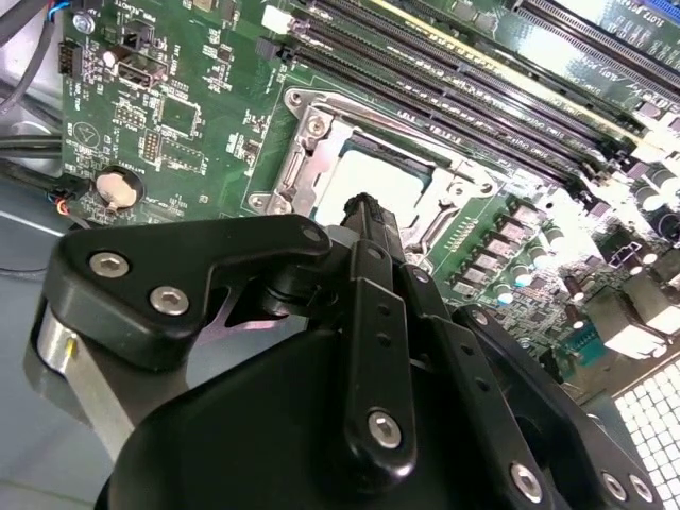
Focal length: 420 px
What depth does the camera see the spot at column 308, row 204 at? Measure in cm. No need to be exact.
Answer:
20 centimetres
Report the depth value at the spot at column 301, row 128. Measure in cm. No need to be exact.
Answer:
18 centimetres
How distant is the spot at column 47, row 182 from the spot at column 301, row 128? Measure in cm. No need to be exact.
Answer:
16 centimetres
Which is closer to the camera if you compare the spot at column 123, row 241 and the spot at column 198, row 192?
Answer:
the spot at column 123, row 241
What's the camera's distance to the spot at column 47, row 182? Measure in cm. No need to be exact.
Answer:
23 centimetres
